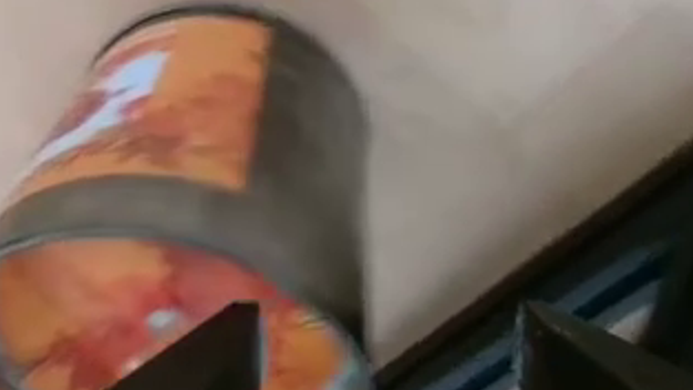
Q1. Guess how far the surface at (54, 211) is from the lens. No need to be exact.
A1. 11 cm from the camera.

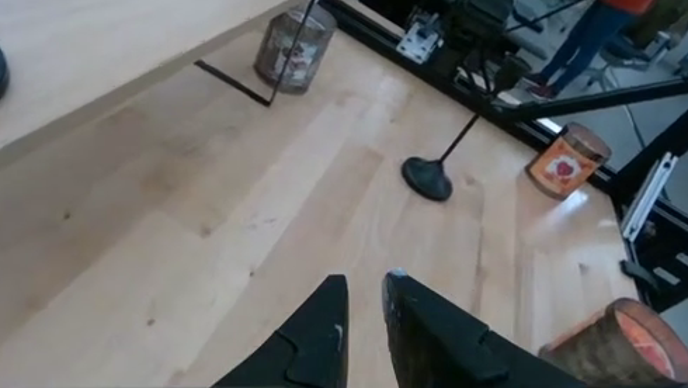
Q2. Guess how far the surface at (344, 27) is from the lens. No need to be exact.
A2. 79 cm from the camera.

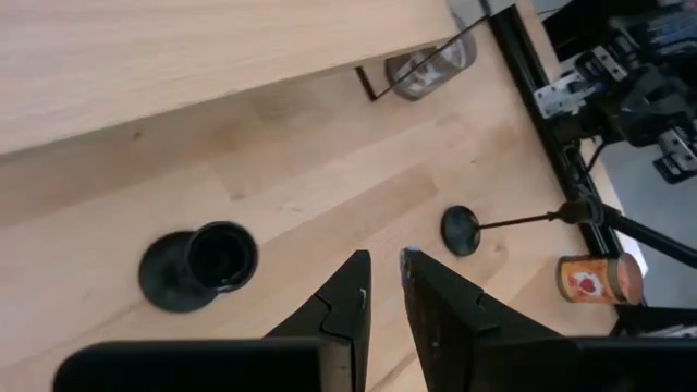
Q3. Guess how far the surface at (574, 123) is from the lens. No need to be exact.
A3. 59 cm from the camera.

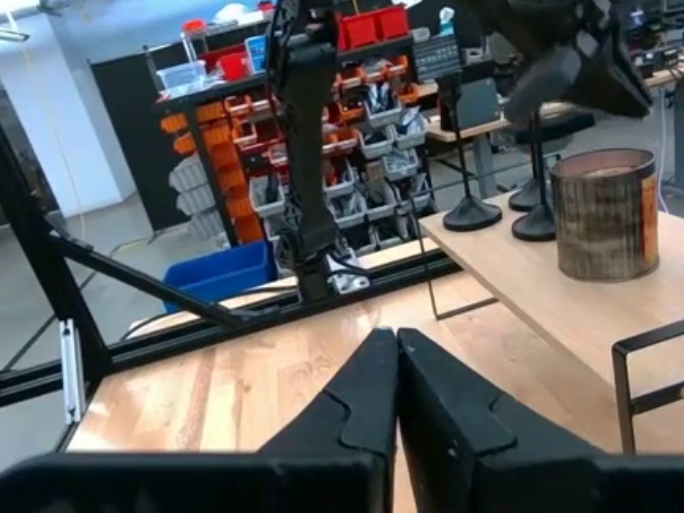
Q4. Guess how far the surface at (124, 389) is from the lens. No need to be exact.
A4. 75 cm from the camera.

